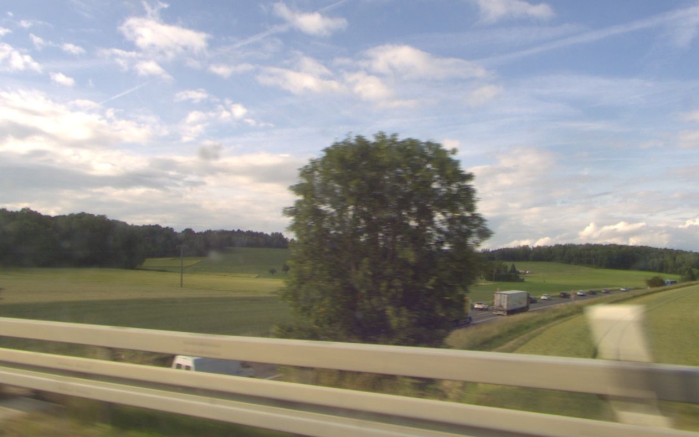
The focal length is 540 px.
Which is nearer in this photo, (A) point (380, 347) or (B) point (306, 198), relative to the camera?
(A) point (380, 347)

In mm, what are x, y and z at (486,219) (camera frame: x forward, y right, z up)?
(25594, 6381, -32)

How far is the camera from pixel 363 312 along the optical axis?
23937mm

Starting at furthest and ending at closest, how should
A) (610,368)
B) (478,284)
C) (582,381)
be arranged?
(610,368)
(582,381)
(478,284)

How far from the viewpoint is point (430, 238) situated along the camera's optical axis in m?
24.9

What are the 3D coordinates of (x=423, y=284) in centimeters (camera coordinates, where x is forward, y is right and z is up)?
(2366, 325, -278)

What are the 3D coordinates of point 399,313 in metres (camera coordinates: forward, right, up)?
(25.62, 2.40, -4.31)

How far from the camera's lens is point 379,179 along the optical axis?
958 inches

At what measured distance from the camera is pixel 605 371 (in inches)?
1463

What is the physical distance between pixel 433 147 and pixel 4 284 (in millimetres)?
21449

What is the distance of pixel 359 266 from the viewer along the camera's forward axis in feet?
78.2

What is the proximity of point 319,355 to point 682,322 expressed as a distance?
62.6m

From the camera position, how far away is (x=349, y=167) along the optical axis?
82.8 ft

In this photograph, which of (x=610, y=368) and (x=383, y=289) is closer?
(x=383, y=289)

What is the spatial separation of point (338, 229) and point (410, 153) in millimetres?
5946

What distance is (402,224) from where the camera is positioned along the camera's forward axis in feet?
96.4

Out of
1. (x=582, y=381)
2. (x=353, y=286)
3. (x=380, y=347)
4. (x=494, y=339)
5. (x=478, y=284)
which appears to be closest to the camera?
(x=380, y=347)

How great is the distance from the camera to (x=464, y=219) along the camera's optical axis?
24.4 m

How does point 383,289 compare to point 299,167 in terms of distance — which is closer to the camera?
point 383,289

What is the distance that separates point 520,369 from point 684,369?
34.6 ft

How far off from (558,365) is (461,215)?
2108cm

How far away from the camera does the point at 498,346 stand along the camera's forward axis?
178 ft

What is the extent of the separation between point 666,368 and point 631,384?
662cm
